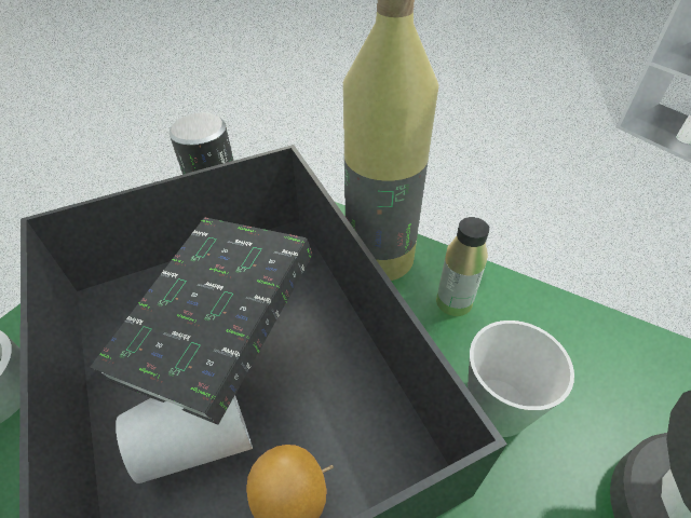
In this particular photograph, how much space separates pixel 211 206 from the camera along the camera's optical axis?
0.559 m

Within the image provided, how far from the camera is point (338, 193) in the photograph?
1.667 meters

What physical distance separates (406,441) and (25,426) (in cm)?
30.6

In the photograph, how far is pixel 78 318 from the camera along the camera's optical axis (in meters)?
0.523

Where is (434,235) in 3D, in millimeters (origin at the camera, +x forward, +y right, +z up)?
(1515, 294, 76)

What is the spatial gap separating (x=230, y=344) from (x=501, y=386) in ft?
0.897

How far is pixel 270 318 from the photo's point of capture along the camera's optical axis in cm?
40.2

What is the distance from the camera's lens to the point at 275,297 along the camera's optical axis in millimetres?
403

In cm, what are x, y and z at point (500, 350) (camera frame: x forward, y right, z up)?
(44.1, 14.9, -8.7)

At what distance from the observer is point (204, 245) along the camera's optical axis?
17.87 inches

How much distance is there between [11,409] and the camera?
1.482ft

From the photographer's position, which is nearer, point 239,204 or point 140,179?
point 239,204

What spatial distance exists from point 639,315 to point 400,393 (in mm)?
1131

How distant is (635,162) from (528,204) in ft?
1.749

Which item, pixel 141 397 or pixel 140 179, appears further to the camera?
pixel 140 179

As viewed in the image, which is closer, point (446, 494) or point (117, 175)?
point (446, 494)

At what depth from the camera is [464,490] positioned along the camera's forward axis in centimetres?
36.1
